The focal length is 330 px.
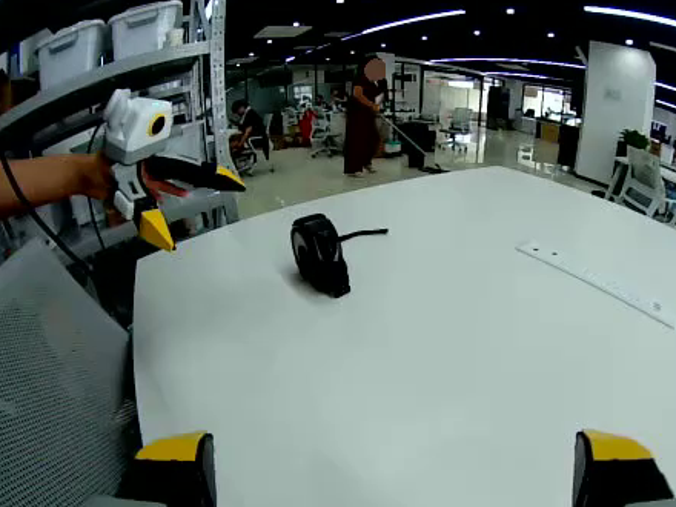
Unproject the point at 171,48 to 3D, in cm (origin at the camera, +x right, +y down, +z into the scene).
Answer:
(-56.0, -65.1, 78.4)

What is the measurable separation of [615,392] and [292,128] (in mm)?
5870

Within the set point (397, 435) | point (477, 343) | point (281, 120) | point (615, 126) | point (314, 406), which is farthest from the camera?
point (281, 120)

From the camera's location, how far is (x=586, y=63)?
3552 mm

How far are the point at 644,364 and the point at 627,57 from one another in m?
5.758

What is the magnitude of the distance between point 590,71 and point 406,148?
3477 millimetres

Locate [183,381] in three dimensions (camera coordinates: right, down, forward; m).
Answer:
(-0.165, 0.125, 0.291)

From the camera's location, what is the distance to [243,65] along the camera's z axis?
18.186 feet

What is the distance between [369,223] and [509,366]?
0.391 m

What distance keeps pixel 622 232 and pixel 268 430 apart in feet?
2.565

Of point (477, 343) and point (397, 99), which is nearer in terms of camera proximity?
point (477, 343)

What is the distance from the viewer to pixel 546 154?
4.568 meters

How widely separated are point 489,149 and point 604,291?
16.708 feet

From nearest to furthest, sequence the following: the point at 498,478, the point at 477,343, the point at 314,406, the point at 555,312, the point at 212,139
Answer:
1. the point at 498,478
2. the point at 314,406
3. the point at 477,343
4. the point at 555,312
5. the point at 212,139

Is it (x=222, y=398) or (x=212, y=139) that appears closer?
(x=222, y=398)

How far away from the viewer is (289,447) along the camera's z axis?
22.0 centimetres

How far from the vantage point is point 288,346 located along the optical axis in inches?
12.97

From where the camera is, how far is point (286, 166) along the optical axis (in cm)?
471.4

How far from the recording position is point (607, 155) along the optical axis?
3598mm

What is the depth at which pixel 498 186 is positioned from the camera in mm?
820

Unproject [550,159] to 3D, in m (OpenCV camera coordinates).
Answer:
(3.492, -1.711, 4.487)

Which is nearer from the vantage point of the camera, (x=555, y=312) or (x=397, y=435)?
(x=397, y=435)

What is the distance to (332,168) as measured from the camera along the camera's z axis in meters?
4.416
